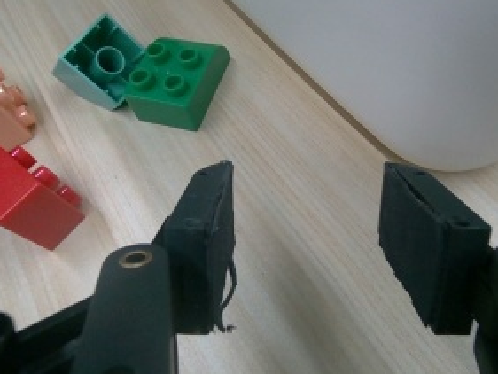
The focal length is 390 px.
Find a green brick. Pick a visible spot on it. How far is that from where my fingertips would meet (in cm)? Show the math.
Where the fingertips would meet: at (304, 196), depth ≈ 11.2 cm
Green brick: at (176, 75), depth ≈ 16.7 cm
Ahead = object depth - fingertip depth = 16.7 - 11.2 = 5.5 cm
Right of the fingertips ≈ -5.1 cm
Down from the fingertips ≈ -4.8 cm
Total distance = sqrt(ahead^2 + right^2 + down^2) = sqrt(5.5^2 + (-5.1)^2 + (-4.8)^2) = 8.9 cm
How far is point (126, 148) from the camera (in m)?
0.177
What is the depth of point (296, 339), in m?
0.132
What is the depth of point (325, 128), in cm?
17.3
